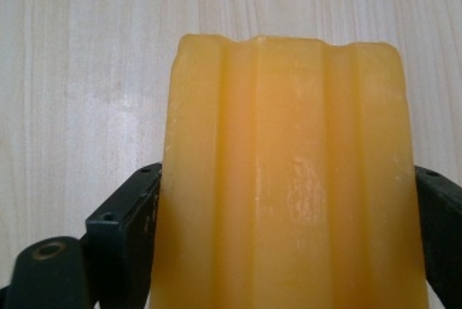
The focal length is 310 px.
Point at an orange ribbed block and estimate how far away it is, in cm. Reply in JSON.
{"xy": [289, 251], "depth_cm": 7.5}
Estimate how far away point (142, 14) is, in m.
0.20
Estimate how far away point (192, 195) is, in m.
0.08
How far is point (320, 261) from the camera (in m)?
0.07
